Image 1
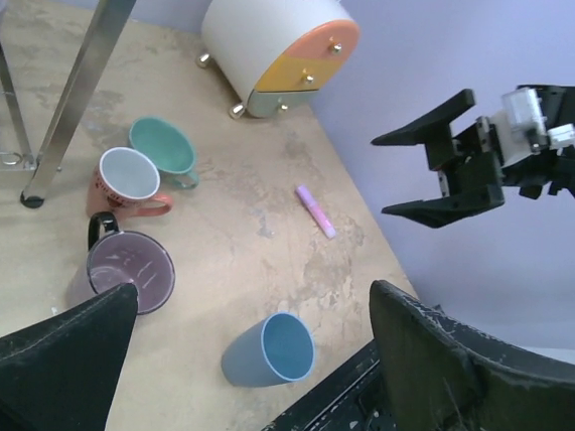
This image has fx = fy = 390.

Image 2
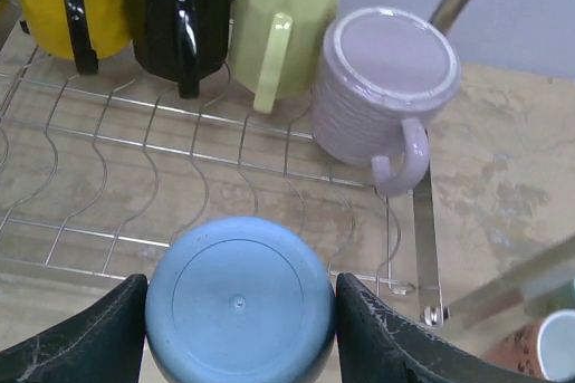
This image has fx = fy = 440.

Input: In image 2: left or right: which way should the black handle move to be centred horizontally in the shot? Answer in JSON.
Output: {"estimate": "right"}
